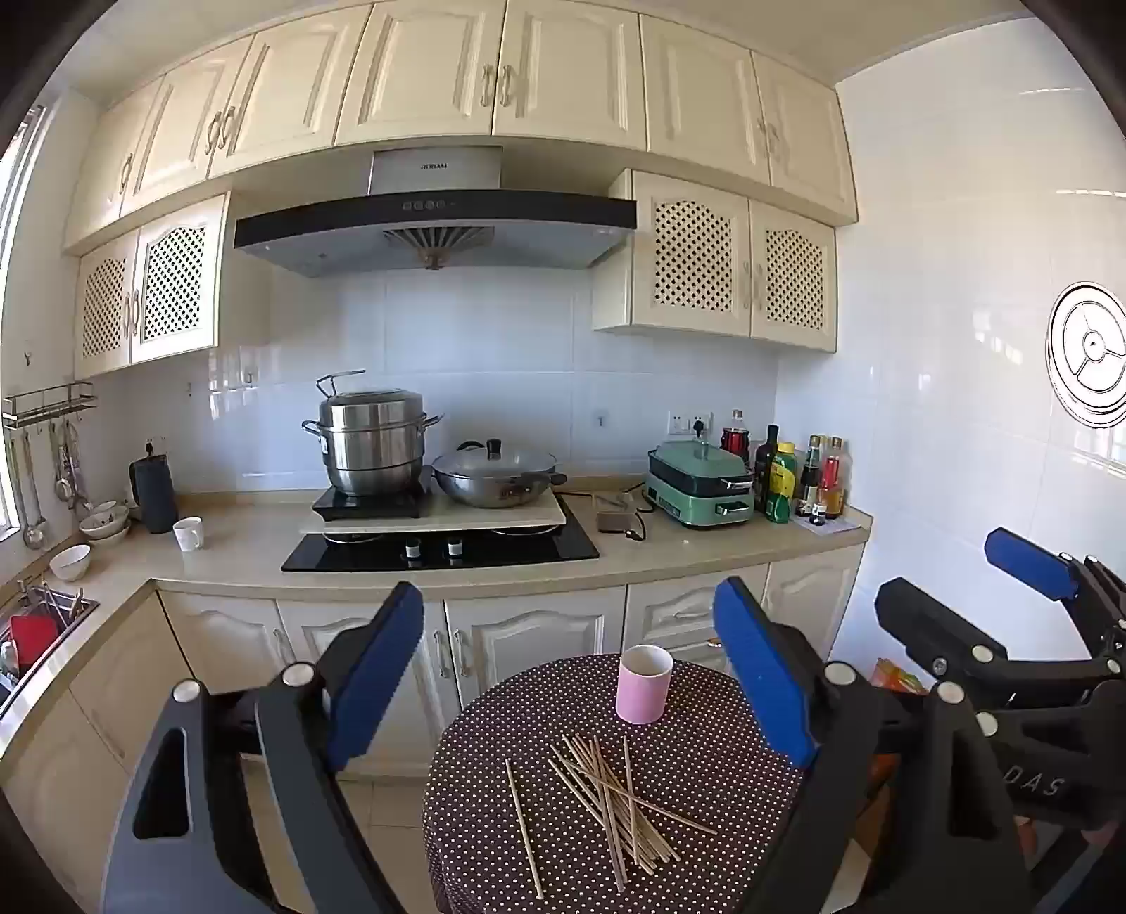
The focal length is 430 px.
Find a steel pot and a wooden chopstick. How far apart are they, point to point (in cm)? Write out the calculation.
Steel pot: pixel (483, 477), depth ~ 98.5 cm
Wooden chopstick: pixel (506, 760), depth ~ 51.9 cm
Offset across the image ~ 41.5 cm
Depth offset = 98.5 - 51.9 = 46.6 cm
Straight-line distance = sqrt(offset across the image**2 + depth offset**2) = sqrt(41.5**2 + 46.6**2) = 62.4 cm
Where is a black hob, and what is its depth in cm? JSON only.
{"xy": [564, 544], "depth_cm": 104.7}
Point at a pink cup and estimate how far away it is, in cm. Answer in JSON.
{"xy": [647, 664], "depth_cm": 63.4}
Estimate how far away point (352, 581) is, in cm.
83.0
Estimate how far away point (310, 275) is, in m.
1.082
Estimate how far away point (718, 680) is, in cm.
68.6
